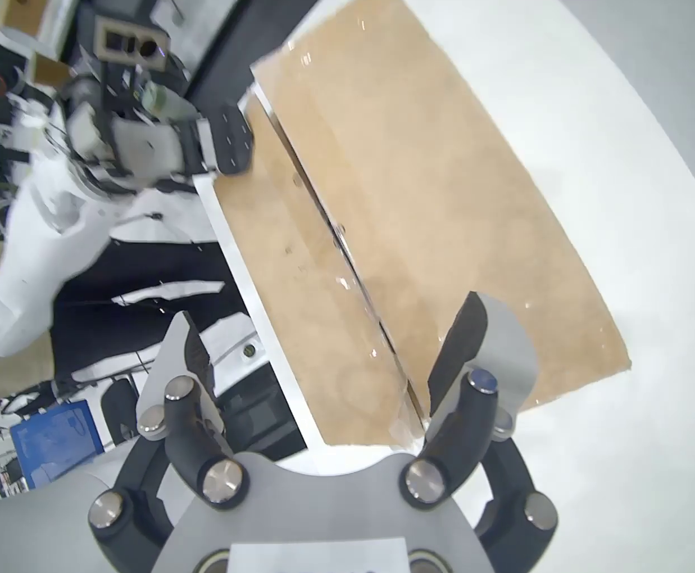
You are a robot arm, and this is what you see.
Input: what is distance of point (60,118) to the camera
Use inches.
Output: 7 in.
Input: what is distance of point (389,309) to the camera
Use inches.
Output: 8 in.
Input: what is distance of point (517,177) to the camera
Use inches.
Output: 7 in.
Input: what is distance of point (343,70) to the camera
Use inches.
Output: 8 in.
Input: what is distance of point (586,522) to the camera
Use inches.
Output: 12 in.
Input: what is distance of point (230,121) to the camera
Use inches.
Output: 9 in.
